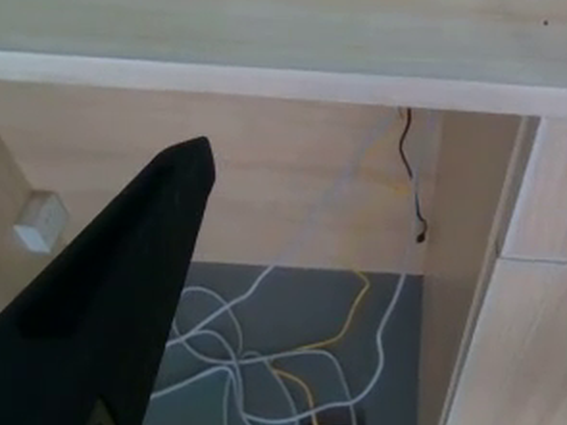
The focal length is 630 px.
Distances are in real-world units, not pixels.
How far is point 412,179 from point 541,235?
0.699m

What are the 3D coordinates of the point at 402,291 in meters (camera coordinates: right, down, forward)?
(0.248, 0.164, 1.304)

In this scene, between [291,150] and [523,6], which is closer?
[523,6]

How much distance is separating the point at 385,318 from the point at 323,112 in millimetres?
480

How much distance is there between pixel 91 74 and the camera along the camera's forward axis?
0.346 meters

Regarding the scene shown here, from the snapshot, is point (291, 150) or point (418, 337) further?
point (418, 337)

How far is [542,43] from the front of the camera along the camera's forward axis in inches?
12.51

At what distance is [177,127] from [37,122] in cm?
22.4

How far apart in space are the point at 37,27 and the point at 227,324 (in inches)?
39.77

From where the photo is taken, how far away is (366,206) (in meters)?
1.166

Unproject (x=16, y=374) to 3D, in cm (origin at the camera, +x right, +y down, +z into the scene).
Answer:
(-3.0, 1.9, 8.3)

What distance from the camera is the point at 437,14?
0.340 metres

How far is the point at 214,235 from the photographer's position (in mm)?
1319

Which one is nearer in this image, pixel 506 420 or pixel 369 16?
pixel 369 16

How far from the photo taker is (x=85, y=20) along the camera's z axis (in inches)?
14.20

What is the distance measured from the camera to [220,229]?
1.295 m

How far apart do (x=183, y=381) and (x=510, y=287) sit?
934mm

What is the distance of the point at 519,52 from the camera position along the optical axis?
1.032ft

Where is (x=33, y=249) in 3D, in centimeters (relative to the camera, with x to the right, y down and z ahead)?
(-44.3, 6.4, 127.1)

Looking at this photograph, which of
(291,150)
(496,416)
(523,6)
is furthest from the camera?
(291,150)

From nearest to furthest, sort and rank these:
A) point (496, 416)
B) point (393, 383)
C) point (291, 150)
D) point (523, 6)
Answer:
point (523, 6) → point (496, 416) → point (291, 150) → point (393, 383)

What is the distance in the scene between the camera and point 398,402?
1.178 m

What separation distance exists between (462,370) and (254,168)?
649 millimetres
